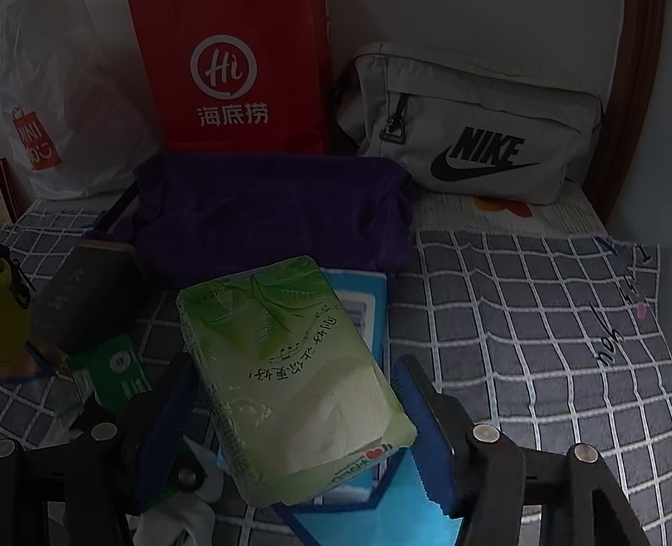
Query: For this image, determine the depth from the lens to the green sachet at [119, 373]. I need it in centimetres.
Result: 21.3
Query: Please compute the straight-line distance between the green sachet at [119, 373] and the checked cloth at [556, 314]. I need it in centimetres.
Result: 38.3
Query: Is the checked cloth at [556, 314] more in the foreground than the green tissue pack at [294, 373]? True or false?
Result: False.
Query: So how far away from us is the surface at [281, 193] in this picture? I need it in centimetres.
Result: 43.2
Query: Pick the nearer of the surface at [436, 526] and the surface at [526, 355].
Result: surface at [436, 526]
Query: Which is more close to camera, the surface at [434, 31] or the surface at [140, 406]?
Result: surface at [140, 406]
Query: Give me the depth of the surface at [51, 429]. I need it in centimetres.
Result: 21.9
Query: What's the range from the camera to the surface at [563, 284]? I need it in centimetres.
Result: 34.3
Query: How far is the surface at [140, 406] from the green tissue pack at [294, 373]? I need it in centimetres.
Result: 4.3
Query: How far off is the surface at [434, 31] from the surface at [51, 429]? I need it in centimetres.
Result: 64.4
